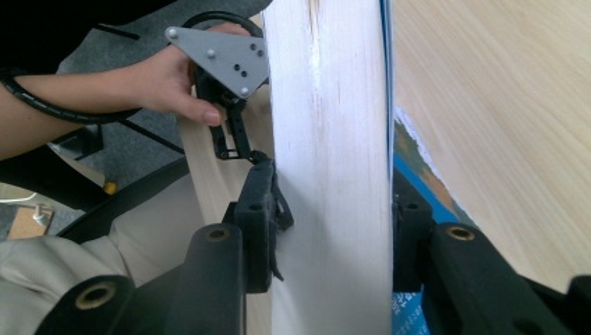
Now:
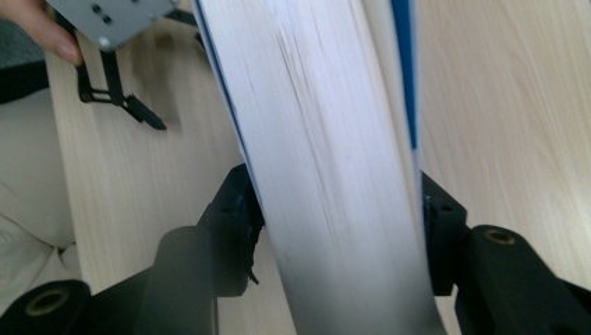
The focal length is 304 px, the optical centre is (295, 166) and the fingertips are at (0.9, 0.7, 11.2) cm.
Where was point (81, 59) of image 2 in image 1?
[220, 121]
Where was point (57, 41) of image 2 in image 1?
[204, 110]
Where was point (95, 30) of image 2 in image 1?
[238, 83]
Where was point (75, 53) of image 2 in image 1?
[218, 115]
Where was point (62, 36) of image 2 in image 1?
[207, 106]
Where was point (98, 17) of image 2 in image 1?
[238, 73]
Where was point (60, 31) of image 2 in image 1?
[205, 103]
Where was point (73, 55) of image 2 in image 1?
[216, 116]
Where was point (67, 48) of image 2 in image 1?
[211, 112]
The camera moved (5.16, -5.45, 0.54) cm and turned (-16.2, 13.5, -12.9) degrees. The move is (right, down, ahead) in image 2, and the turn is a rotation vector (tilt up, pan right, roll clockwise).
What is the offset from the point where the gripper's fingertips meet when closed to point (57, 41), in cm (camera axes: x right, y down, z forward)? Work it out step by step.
Same point in image 1: (204, 110)
Lens distortion: small
With the camera's turn undone = (204, 110) rotated by (16.2, -13.5, 12.9) degrees = (132, -32)
Shift in x = 132 - 57 = 75 px
Pixels from centre = 132 - 295 = -163 px
Depth = (focal length · move right - pixels from centre · move ahead) / shift = (304 · 5.16 - (-163) · 0.54) / 75 = (1568.64 - (-88.02)) / 75 = 1656.66 / 75 = 22.1 cm
Right of the camera = (x - centre x) · depth / focal length = (57 - 295) · 22.1 / 304 = -17.3 cm
Down from the camera = (y - centre y) · depth / focal length = (41 - 166) · 22.1 / 304 = -9.1 cm
Offset = (right, down, depth) - fingertips = (-17.3, -9.1, 22.1) - (0.9, 0.7, 11.2) = (-18.2, -9.8, 10.9) cm
If I closed now, would that point be between the fingertips? no
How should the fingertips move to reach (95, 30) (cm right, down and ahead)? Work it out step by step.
Same point in image 1: (238, 83)
Lens distortion: small
With the camera's turn undone = (238, 83) rotated by (16.2, -13.5, 12.9) degrees = (181, -54)
Shift in x = 181 - 95 = 86 px
Pixels from centre = 181 - 295 = -114 px
Depth = (focal length · move right - pixels from centre · move ahead) / shift = (304 · 5.16 - (-114) · 0.54) / 86 = (1568.64 - (-61.56)) / 86 = 1630.2 / 86 = 19.0 cm
Right of the camera ≈ -12.6 cm
Down from the camera ≈ -8.7 cm
Offset = (right, down, depth) - fingertips = (-12.6, -8.7, 19.0) - (0.9, 0.7, 11.2) = (-13.5, -9.4, 7.8) cm
If I closed now, would that point be between the fingertips? no
